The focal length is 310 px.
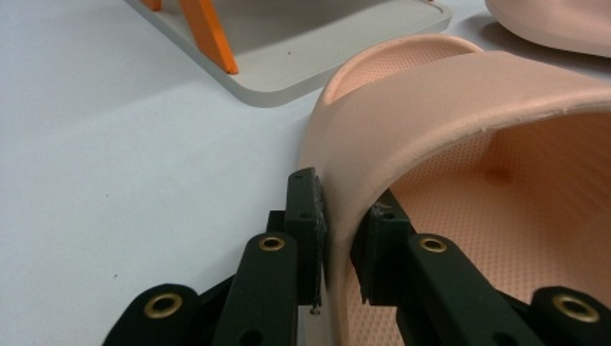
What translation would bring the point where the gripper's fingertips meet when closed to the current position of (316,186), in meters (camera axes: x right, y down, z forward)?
(-0.006, -0.003, -0.020)

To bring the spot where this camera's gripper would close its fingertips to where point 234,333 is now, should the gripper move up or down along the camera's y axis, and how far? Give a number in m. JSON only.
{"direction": "down", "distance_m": 0.017}

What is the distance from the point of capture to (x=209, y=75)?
0.216 m

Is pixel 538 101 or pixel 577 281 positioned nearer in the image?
pixel 538 101

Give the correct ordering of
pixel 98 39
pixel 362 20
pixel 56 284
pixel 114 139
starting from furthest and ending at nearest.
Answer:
pixel 362 20 > pixel 98 39 > pixel 114 139 > pixel 56 284

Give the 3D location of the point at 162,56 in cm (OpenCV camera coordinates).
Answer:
(-10.4, -8.5, 22.6)

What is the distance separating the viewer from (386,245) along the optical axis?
0.241ft

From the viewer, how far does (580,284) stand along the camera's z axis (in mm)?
124

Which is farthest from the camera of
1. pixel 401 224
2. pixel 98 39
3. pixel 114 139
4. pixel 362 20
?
pixel 362 20

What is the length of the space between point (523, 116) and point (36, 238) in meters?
0.178

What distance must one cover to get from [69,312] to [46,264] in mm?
25

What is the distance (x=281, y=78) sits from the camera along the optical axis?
206 millimetres

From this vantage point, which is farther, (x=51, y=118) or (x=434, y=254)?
(x=51, y=118)

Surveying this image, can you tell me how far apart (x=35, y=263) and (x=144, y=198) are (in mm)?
46

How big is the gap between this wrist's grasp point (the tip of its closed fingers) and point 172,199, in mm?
81

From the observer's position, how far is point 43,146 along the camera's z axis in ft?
0.535

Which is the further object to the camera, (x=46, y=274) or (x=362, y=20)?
(x=362, y=20)

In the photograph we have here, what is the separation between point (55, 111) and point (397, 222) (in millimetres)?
204

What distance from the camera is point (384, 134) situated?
0.268 ft

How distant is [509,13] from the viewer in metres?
0.264

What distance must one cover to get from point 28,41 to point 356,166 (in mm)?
275

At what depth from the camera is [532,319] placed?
0.183 feet

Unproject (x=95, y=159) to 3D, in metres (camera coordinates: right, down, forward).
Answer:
(-0.108, -0.007, 0.161)

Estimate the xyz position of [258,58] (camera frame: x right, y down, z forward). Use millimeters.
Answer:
(-33, -81, 220)

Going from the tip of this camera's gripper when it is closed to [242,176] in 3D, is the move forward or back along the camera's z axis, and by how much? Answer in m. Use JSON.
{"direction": "forward", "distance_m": 0.049}

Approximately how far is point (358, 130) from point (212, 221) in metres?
0.085

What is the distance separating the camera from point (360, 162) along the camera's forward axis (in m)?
0.082
